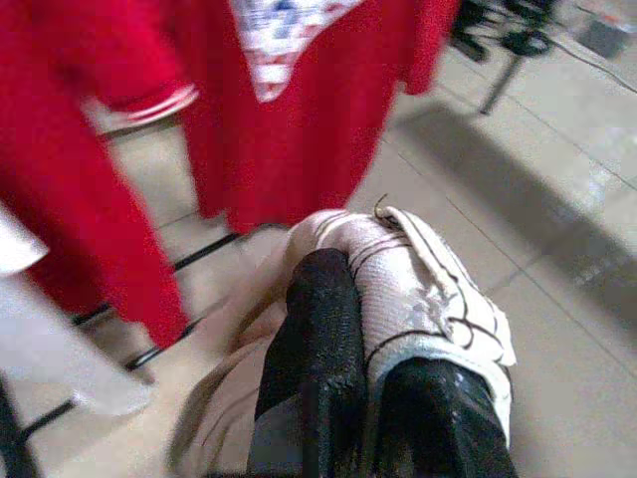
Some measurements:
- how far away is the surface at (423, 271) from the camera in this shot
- 7.8cm
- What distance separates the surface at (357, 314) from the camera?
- 7.0cm
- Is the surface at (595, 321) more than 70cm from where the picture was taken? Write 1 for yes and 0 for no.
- 1
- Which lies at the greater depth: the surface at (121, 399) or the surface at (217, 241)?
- the surface at (217, 241)
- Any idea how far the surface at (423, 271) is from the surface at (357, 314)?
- 1.7cm
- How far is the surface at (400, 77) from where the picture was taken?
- 53.5cm
